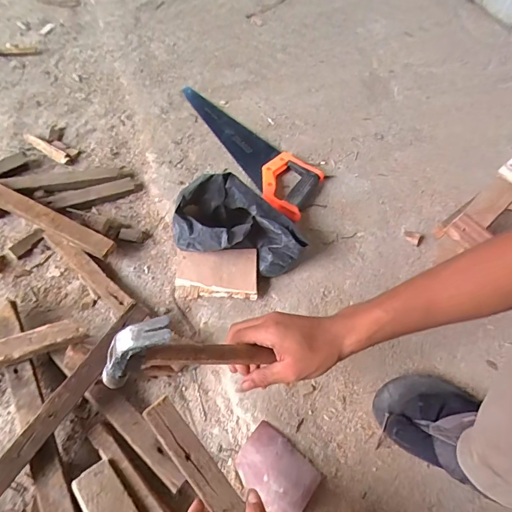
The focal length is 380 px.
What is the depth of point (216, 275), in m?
0.605
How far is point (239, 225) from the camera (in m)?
0.552
